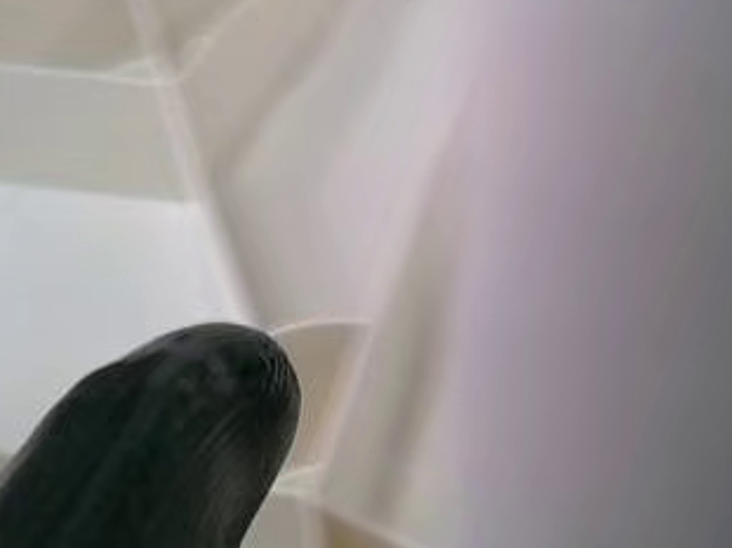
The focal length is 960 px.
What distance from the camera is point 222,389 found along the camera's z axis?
0.08 metres

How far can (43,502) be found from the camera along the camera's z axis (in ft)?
0.21

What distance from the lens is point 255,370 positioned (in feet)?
0.28

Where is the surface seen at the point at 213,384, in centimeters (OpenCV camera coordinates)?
(-1.2, 0.9, 8.0)

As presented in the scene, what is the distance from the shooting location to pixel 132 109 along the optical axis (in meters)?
0.23

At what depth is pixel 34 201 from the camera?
22.2 cm

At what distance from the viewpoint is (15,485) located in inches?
2.64

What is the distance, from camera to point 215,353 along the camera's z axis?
3.20 inches

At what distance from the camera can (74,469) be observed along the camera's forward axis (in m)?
0.07

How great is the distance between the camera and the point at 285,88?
0.26 meters
